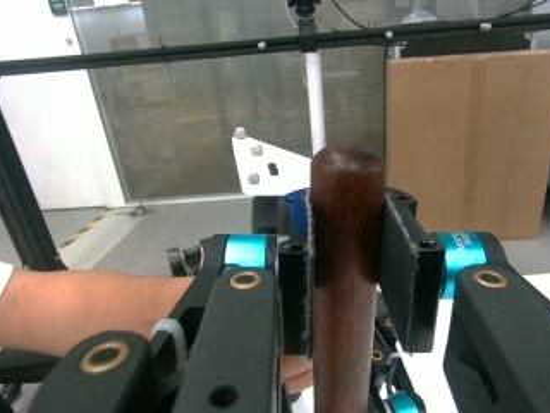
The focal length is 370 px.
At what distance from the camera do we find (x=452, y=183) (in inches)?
68.55

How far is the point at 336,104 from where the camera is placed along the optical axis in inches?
94.96

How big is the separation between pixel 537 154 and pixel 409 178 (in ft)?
1.932

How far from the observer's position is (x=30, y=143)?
273.4 centimetres

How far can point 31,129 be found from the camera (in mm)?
2696

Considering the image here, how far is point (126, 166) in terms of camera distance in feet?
9.014

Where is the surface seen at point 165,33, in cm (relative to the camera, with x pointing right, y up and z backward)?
(-67.0, 107.1, -236.5)

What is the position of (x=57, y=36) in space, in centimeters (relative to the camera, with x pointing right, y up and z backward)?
(-134.5, 105.5, -242.7)

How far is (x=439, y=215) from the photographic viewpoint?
181.9 cm

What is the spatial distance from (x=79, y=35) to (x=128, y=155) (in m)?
0.792

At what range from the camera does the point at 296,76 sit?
2373 millimetres

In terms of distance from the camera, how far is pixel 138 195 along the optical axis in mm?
2827

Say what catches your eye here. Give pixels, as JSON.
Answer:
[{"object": "wooden handle", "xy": [342, 258]}]

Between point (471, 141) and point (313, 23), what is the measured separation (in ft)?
3.461

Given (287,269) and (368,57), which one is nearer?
(287,269)

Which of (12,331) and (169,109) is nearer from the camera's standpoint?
(12,331)

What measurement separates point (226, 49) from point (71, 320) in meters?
0.884

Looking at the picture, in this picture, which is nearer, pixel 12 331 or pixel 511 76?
pixel 12 331
